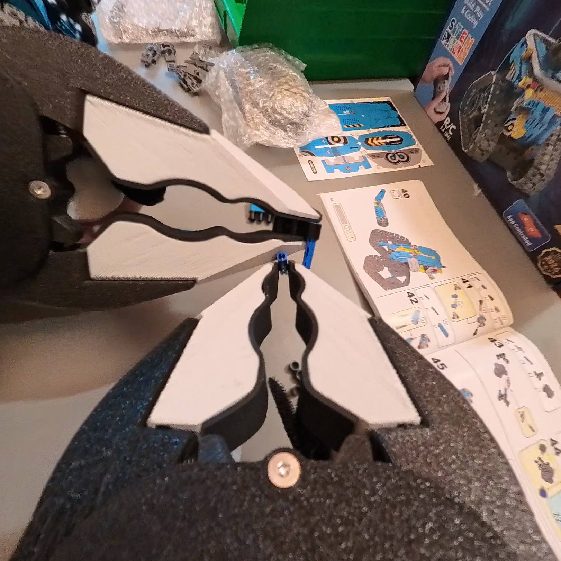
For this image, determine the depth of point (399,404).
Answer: 2.6 inches.
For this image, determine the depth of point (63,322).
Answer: 8.2 inches.
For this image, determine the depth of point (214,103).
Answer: 13.4 inches.
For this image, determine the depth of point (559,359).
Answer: 9.8 inches.
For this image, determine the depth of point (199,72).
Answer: 13.6 inches.
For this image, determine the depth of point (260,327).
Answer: 4.0 inches.
